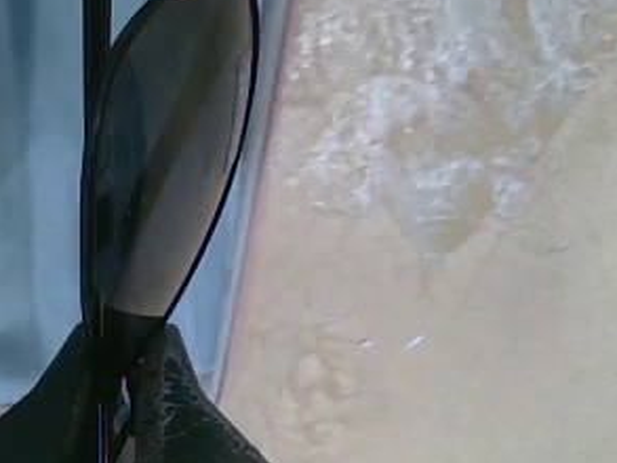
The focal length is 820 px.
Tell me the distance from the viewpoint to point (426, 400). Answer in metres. Estimated at 0.240 m.
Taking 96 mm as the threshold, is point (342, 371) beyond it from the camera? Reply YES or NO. YES.
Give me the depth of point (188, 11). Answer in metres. Maybe 0.114 m.
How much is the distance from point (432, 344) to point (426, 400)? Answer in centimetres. Roughly 2.3 cm in a straight line.
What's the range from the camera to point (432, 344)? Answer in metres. The depth is 0.226 m.
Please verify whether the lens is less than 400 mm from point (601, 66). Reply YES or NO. YES.
